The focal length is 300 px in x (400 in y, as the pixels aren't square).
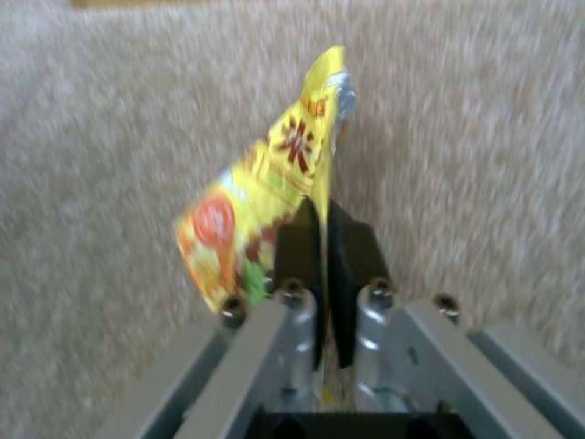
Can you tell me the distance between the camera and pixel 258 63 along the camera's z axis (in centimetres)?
19.0

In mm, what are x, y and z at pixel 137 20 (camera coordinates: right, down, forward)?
(-127, -122, 239)

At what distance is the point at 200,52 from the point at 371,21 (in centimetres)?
11.6

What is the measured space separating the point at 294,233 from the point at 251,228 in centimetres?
2.5

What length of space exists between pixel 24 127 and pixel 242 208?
205 millimetres

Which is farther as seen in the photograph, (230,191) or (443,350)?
(230,191)

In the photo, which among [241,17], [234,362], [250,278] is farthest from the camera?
[241,17]

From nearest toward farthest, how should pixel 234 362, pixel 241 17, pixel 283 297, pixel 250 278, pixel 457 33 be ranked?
1. pixel 234 362
2. pixel 283 297
3. pixel 250 278
4. pixel 457 33
5. pixel 241 17

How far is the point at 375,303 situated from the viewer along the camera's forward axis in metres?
0.089

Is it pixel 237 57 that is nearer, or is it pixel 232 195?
pixel 232 195

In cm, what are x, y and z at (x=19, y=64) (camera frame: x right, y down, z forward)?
(-23.6, -10.0, 25.2)

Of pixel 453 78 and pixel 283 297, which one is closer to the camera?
pixel 283 297

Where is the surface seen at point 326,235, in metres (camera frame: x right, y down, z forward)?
(0.014, 0.005, 0.117)

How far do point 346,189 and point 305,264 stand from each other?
0.180 ft

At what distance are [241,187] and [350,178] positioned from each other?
2.13 inches

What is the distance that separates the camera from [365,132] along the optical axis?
6.07 inches

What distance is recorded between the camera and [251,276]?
0.411 ft

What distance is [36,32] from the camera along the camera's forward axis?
0.267 m

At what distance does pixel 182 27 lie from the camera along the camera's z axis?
0.222m

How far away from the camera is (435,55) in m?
0.163

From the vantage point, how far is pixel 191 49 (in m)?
0.210

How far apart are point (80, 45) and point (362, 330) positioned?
0.932 ft

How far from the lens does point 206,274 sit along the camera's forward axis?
125 millimetres
